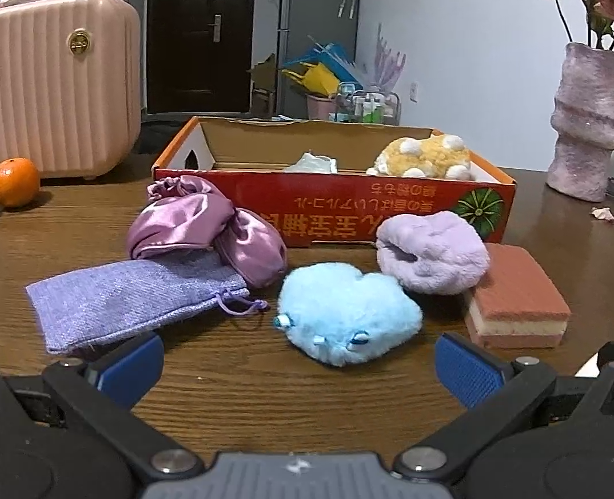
> Let me check the distance from the fluffy blue plush toy @ [349, 313] to the spot at pixel [136, 349]. Roughly is fine. Write numbers in words.
One hundred forty-three millimetres.
> For this image, determine the depth of the spot at pixel [486, 345]. Roughly is fine. Write numbers in words.
Two hundred sixty-six millimetres.
> Find the real distance, not the image one, between the spot at pixel [390, 4] and the shaggy yellow plush toy @ [423, 158]. Roughly is fine. Write numbers in words.
Two thousand one hundred ten millimetres.
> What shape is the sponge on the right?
A rectangular block
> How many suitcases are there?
There is one suitcase.
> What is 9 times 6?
9 times 6 is 54.
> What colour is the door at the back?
Dark brown
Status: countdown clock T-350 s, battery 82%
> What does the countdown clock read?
T-350 s
> Could you work out the distance between the red printed cardboard box @ [394, 201] and the spot at pixel [254, 354]? Roughly is fine. Write numbers in words.
One hundred eighty-three millimetres.
